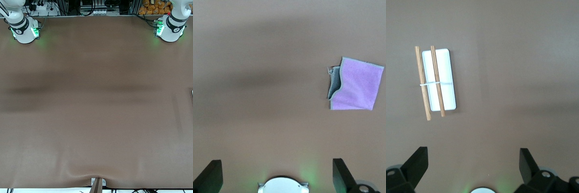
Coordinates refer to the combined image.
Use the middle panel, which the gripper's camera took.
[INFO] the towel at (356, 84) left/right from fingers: 19 cm right.
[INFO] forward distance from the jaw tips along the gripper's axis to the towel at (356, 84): 33 cm.
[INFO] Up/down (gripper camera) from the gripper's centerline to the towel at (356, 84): Up.
